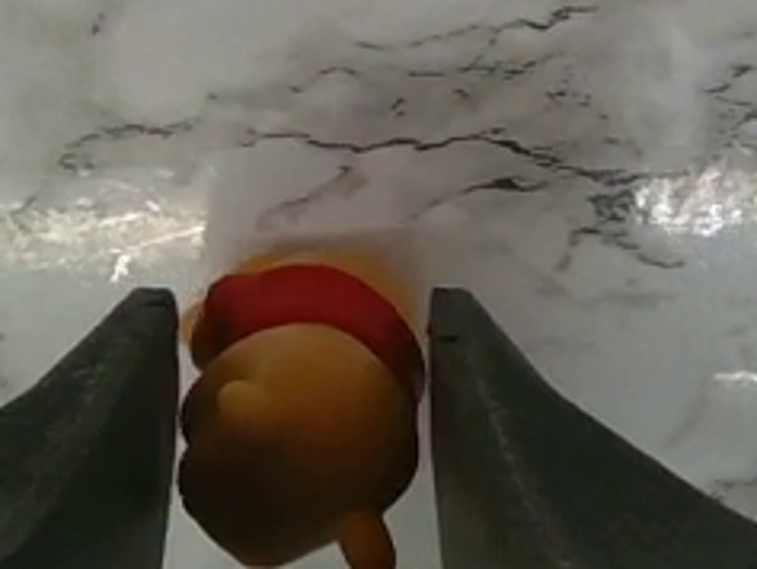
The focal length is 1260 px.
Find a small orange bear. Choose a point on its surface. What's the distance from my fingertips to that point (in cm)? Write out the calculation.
Where the fingertips would meet: at (302, 320), depth ≈ 14.9 cm
Small orange bear: at (305, 346), depth ≈ 13.7 cm
Forward = object depth − fingertip depth = 13.7 − 14.9 = -1.2 cm
Right of the fingertips ≈ 0.1 cm
Down from the fingertips ≈ 0.1 cm
Distance = √(forward² + right² + down²) = √((-1.2)² + 0.1² + 0.1²) = 1.2 cm
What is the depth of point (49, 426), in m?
0.101
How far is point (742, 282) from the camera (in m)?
0.161
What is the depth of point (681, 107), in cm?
15.6
